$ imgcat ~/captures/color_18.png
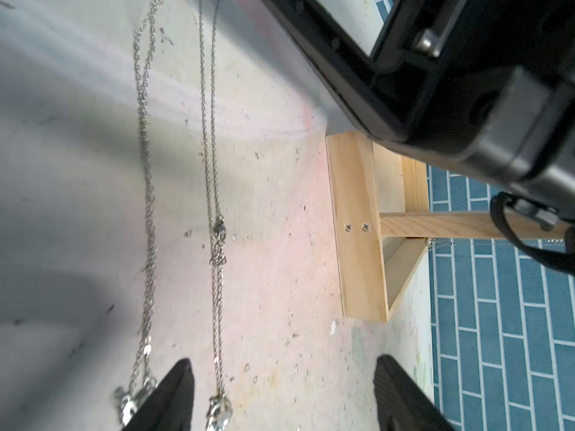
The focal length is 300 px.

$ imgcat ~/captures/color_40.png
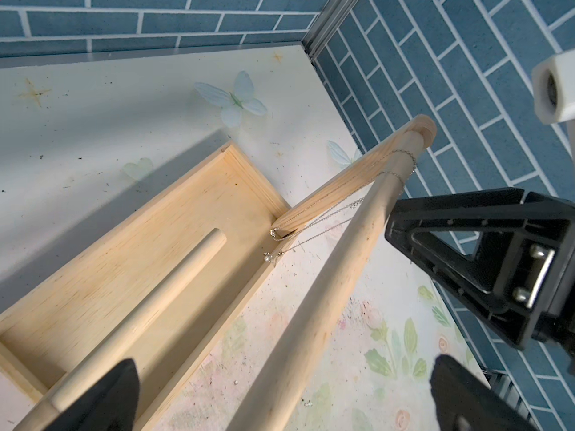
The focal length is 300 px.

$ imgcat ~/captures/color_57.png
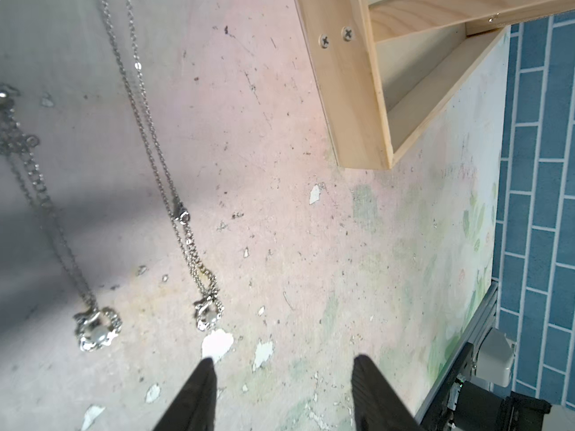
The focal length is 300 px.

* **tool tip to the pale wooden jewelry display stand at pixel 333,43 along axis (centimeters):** 12
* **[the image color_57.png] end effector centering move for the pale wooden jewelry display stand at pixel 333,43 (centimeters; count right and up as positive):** (3, 8)
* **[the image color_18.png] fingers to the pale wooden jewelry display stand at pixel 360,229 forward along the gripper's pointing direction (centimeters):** 14
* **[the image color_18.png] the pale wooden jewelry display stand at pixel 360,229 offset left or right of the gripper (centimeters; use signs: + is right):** 6
